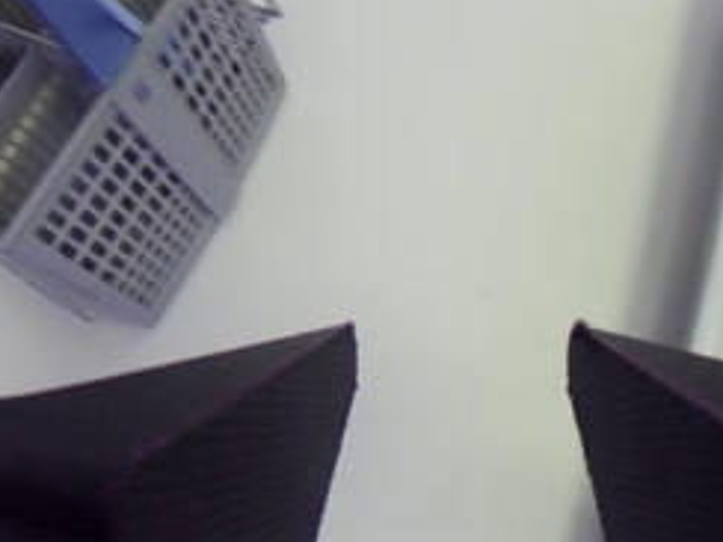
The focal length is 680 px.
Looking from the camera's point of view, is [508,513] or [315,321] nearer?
[508,513]

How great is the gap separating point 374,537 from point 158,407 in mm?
212

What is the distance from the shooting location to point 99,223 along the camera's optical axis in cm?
24.9

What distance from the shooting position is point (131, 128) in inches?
9.55

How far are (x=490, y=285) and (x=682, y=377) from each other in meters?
0.205

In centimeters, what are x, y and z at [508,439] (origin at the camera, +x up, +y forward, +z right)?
(-7.0, 26.6, 5.8)

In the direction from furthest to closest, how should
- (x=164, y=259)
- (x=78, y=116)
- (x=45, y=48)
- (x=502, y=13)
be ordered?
1. (x=502, y=13)
2. (x=164, y=259)
3. (x=78, y=116)
4. (x=45, y=48)

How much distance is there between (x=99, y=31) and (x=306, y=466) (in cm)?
16.8

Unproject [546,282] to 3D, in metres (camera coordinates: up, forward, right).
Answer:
(-0.006, 0.283, 0.079)

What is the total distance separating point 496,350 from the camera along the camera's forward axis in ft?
0.913

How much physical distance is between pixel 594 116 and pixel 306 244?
14.9 centimetres

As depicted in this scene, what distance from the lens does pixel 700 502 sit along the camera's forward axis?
7.0cm

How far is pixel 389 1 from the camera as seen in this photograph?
0.350 metres

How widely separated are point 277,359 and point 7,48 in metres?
0.242

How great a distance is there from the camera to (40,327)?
1.073 feet

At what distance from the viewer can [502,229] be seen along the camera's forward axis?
295 mm

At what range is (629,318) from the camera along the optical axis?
10.62 inches

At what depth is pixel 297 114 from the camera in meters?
0.336

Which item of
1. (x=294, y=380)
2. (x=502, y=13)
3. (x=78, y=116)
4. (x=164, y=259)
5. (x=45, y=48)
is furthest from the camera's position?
(x=502, y=13)

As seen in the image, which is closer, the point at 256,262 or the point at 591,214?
the point at 591,214

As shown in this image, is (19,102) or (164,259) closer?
(19,102)

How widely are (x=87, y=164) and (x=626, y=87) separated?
0.814 feet

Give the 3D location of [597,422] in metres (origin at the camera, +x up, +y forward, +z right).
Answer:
(-0.028, 0.113, 0.041)
